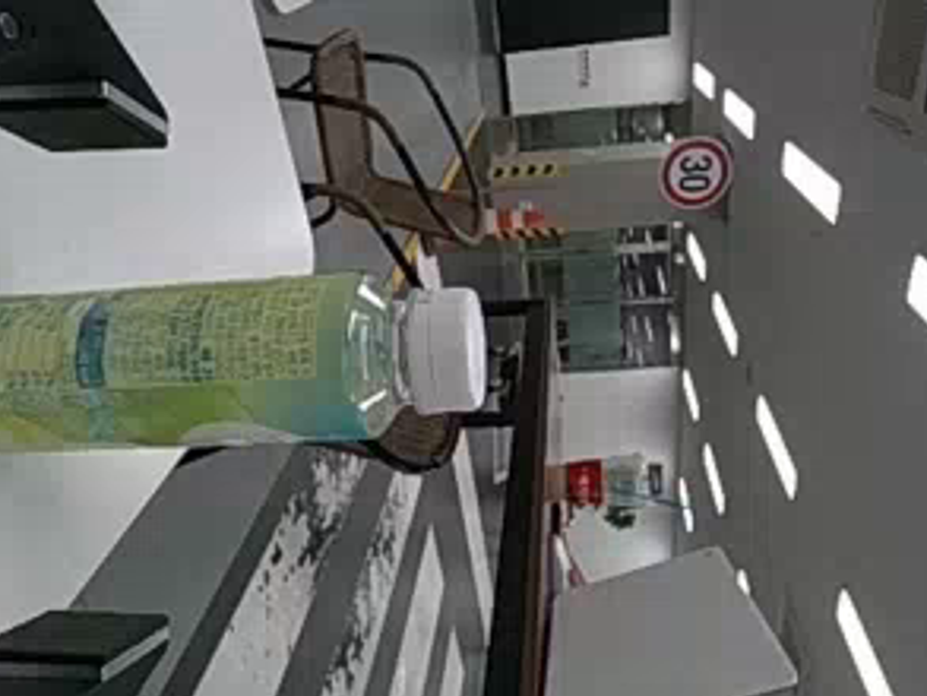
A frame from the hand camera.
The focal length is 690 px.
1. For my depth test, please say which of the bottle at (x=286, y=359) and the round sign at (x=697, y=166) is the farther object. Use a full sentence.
Looking at the bottle at (x=286, y=359) and the round sign at (x=697, y=166), the one further back is the round sign.
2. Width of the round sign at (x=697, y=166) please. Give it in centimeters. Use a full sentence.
The width of the round sign at (x=697, y=166) is 46.3 cm.
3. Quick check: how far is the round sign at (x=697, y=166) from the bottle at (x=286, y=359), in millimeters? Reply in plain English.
Straight-line distance, the round sign at (x=697, y=166) to the bottle at (x=286, y=359): 4713 mm.
